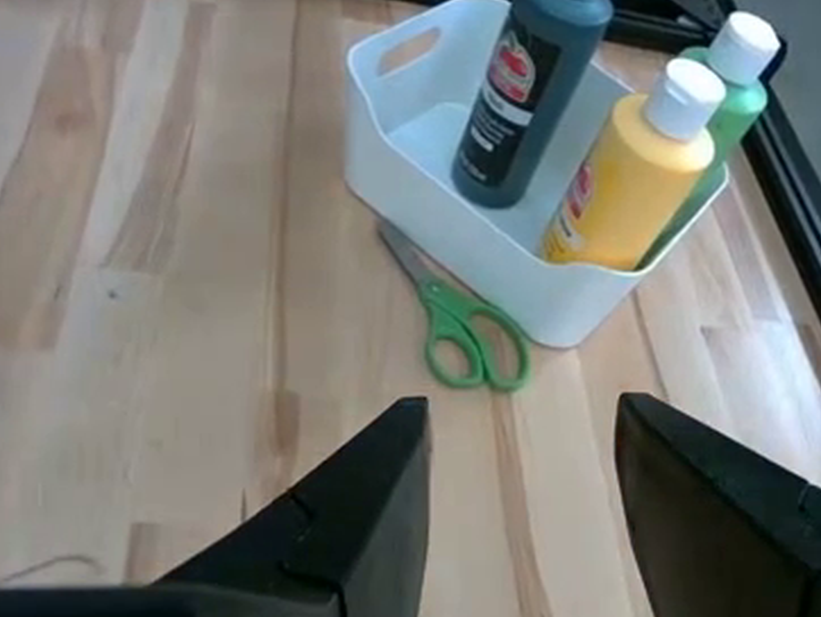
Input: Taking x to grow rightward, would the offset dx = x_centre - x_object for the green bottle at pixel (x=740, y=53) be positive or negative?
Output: negative
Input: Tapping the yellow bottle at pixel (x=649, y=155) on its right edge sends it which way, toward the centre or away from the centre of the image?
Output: toward the centre
